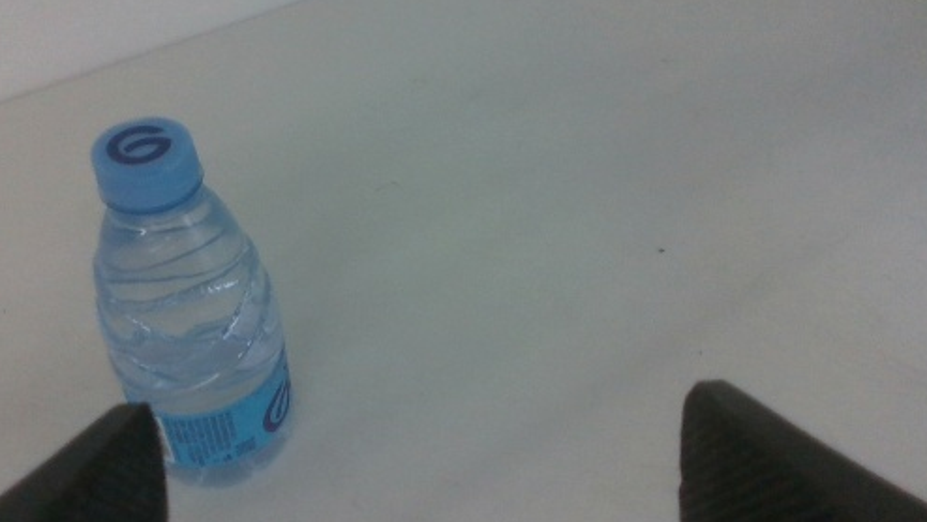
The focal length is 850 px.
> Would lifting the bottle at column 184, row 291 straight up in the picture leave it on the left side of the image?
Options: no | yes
yes
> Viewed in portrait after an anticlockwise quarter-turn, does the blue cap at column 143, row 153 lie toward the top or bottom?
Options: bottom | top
bottom
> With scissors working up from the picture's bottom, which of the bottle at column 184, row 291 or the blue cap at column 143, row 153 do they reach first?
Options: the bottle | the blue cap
the bottle
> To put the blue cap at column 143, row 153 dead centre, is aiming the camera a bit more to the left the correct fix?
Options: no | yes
yes
